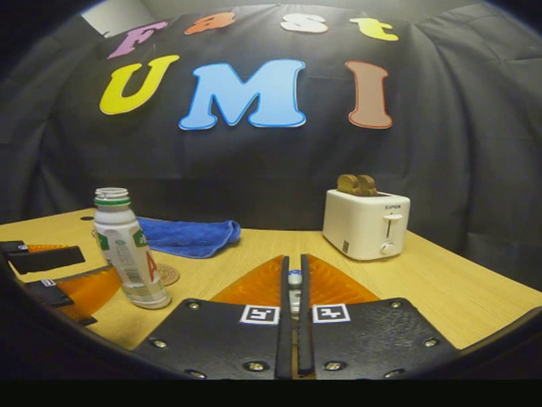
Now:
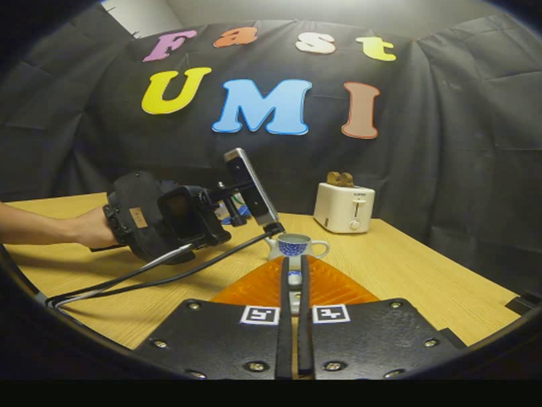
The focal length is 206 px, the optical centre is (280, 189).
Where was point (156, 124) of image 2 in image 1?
[116, 127]
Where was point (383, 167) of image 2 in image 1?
[402, 164]
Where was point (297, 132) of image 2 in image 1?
[291, 123]
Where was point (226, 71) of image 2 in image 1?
[198, 57]
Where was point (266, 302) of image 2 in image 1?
on the gripper
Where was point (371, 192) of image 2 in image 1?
[406, 202]
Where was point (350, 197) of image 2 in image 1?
[380, 212]
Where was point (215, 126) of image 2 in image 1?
[183, 123]
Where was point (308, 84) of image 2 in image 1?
[300, 64]
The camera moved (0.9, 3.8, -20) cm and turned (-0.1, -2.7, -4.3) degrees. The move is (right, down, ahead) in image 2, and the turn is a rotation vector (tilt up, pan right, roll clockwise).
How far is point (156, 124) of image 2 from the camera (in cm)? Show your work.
In image 1: (116, 127)
Lens distortion: too large to triangulate
Depth by eye ≈ 71.6 cm
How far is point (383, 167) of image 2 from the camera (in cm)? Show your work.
In image 1: (402, 164)
Lens distortion: too large to triangulate
Depth by eye ≈ 75.5 cm
